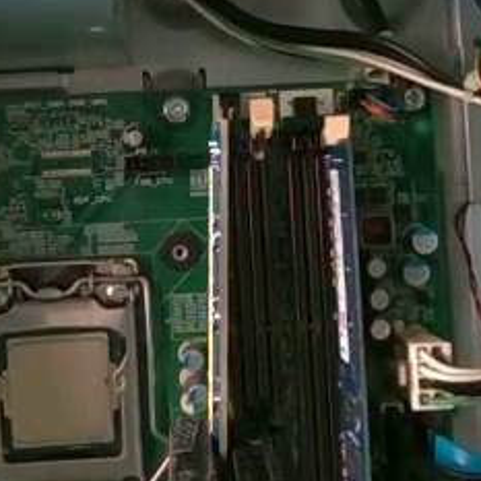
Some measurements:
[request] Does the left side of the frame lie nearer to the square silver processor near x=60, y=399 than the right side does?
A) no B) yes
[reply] B
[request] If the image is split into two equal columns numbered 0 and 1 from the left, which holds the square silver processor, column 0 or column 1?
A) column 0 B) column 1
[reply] A
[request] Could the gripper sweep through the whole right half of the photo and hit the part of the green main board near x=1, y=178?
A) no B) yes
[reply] A
